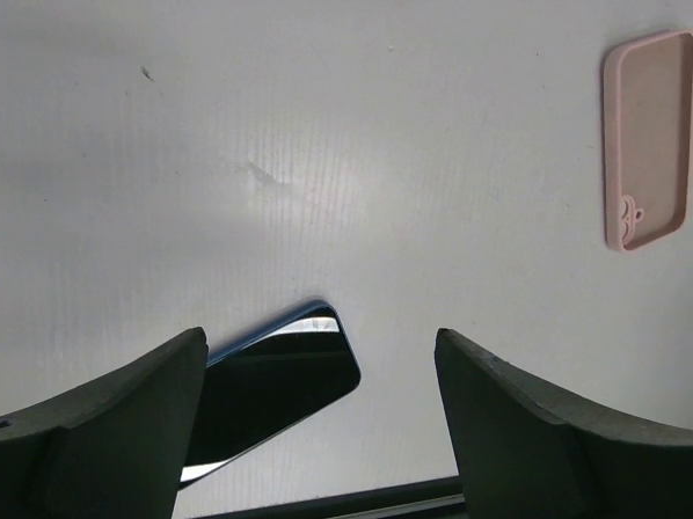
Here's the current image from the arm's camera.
> Does the end effector need a leftward or rightward shift to align with the pink case at <648, 74>? Tell me briefly.
The answer is right.
> Please estimate how far the pink case at <648, 74> lies ahead of the gripper tips along its pointing axis. Give it in centimeters. Tell me briefly.
Roughly 23.4 cm ahead of the tips.
